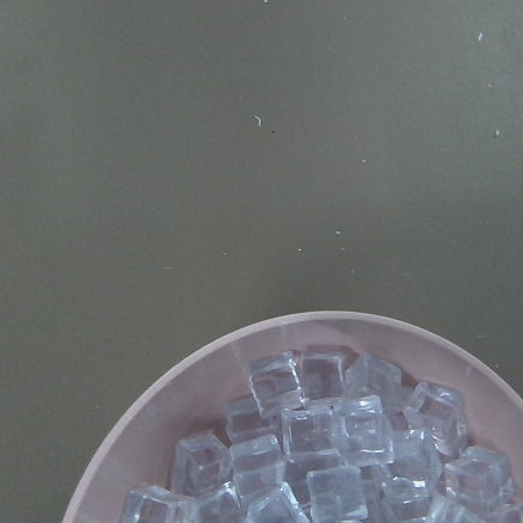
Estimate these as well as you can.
<question>width of the ice located at [434, 408]?
[A] 3.3 cm
[B] 2.1 cm</question>
<answer>[B] 2.1 cm</answer>
<question>what depth is the pink bowl located at [186, 398] at
[A] 5.7 cm
[B] 11.5 cm
[C] 23.1 cm</question>
<answer>[C] 23.1 cm</answer>
<question>I need the actual distance from the ice located at [434, 408] to the pink bowl located at [186, 398], not the on-screen one.
[A] 5.4 cm
[B] 11.0 cm
[C] 2.7 cm
[D] 1.3 cm</question>
<answer>[B] 11.0 cm</answer>
<question>what length is the ice located at [434, 408]
[A] 9.9 cm
[B] 17.7 cm
[C] 3.1 cm
[D] 5.6 cm</question>
<answer>[C] 3.1 cm</answer>
<question>Camera-to-ice located at [434, 408] range?
[A] 25.4 cm
[B] 96.7 cm
[C] 13.0 cm
[D] 49.6 cm</question>
<answer>[A] 25.4 cm</answer>
